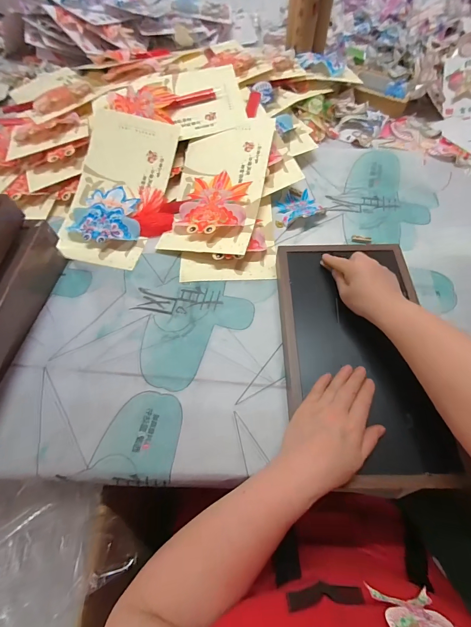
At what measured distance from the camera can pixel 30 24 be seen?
0.837 m

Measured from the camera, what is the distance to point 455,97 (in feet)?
2.553

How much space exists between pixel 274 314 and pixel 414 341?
0.674ft

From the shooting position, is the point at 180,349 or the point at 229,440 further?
the point at 180,349

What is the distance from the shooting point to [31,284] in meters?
0.481

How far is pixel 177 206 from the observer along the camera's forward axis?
1.986ft

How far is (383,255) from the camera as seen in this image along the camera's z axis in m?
0.494

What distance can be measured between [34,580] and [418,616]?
511mm

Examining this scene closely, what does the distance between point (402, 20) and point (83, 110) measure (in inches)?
41.19

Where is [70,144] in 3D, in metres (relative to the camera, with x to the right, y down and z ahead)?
(-0.347, -0.356, 0.635)

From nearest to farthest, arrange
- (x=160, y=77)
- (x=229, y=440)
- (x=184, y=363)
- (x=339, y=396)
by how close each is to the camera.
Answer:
(x=339, y=396)
(x=229, y=440)
(x=184, y=363)
(x=160, y=77)

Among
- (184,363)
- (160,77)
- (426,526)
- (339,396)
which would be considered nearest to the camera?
(339,396)

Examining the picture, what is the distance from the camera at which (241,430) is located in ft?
1.337

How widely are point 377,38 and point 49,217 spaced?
1099 mm

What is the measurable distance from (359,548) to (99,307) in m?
0.550

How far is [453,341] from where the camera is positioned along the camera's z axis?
320 mm

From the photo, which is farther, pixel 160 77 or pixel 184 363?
pixel 160 77

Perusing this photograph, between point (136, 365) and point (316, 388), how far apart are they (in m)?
0.262

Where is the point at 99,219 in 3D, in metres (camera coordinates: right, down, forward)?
(-0.258, -0.179, 0.573)

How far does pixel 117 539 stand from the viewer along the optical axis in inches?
16.14

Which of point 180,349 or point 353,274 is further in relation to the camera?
point 180,349

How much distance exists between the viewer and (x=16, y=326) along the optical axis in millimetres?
454

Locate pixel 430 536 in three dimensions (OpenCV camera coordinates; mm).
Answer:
(332, 380, 515)
